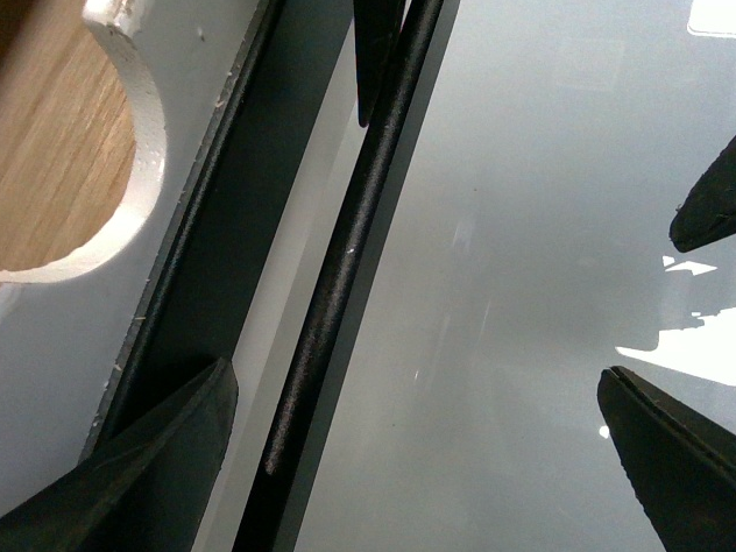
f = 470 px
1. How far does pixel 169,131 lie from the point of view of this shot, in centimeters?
About 8.2 cm.
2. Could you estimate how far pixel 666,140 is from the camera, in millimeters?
About 246 mm.
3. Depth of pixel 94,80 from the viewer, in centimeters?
About 16.7 cm.
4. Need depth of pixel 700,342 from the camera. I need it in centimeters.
About 21.3 cm.
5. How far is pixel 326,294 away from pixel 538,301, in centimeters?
About 18.6 cm.
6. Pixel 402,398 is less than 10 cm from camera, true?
Nope.
